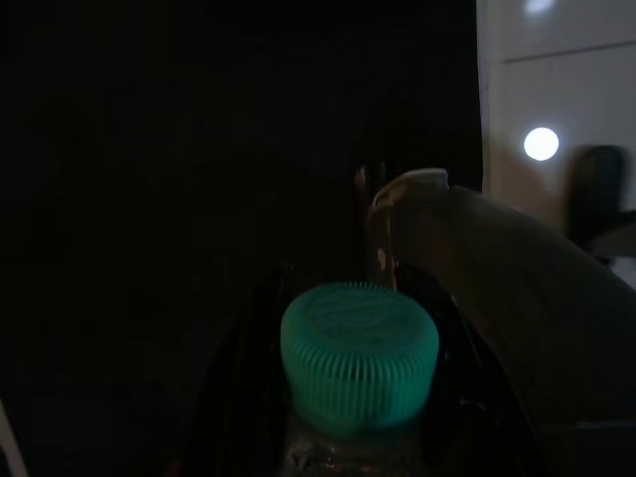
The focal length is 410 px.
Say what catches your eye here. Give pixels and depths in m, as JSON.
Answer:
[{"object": "green ribbed cap", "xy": [358, 354], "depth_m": 0.065}]

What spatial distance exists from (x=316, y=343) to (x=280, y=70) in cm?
54.9

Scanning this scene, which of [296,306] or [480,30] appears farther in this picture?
[480,30]

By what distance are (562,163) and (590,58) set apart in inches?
5.83

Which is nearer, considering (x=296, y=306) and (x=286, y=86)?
(x=296, y=306)

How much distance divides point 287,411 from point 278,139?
21.16 inches

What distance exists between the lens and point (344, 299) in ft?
0.251

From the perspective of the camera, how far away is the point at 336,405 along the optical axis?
0.065 m

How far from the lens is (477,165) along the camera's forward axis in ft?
1.959

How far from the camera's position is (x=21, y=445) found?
0.672m

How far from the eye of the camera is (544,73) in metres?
0.579

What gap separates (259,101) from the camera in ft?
1.853

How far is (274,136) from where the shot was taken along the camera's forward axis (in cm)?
57.6

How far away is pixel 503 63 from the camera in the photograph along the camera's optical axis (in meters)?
0.575

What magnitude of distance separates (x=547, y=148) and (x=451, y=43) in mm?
211

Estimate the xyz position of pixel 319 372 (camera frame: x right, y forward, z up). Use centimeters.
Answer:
(0.0, 6.5, -2.2)

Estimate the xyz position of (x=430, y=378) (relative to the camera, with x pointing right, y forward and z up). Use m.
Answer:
(0.019, 0.069, -0.024)

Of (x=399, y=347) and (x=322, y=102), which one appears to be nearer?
(x=399, y=347)
